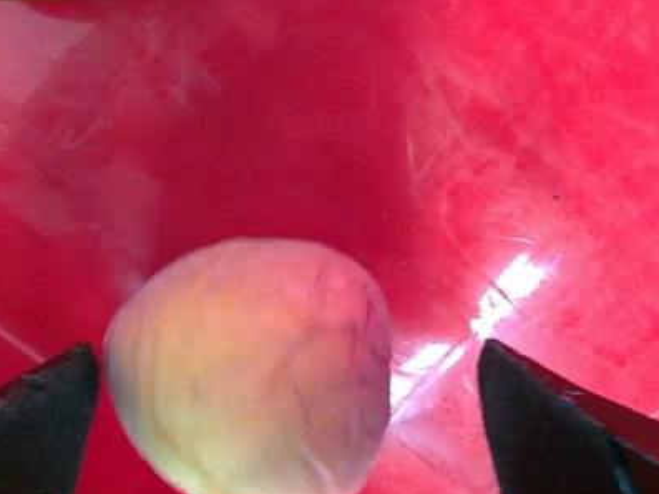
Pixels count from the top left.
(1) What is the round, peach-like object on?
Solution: A shiny red surface
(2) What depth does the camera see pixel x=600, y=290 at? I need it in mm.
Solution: 173 millimeters
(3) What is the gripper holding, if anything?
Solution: Nothing
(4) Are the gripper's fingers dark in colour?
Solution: Yes, they are dark
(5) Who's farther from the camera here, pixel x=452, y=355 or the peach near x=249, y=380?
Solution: Pixel x=452, y=355
